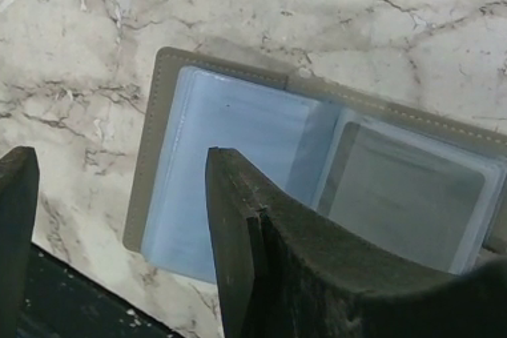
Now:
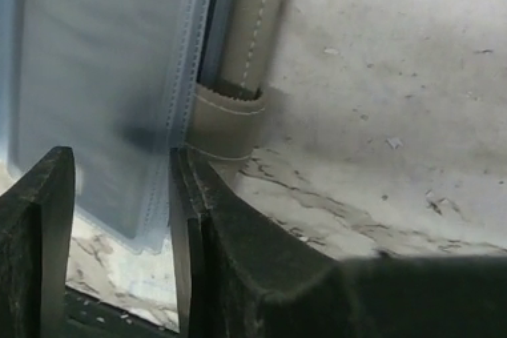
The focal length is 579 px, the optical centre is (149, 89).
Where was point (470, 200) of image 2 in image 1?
out of view
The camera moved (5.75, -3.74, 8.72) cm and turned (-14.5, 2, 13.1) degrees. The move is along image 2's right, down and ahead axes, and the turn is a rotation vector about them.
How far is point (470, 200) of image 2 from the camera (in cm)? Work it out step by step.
In image 1: out of view, so can't triangulate
Depth ≈ 14.3 cm
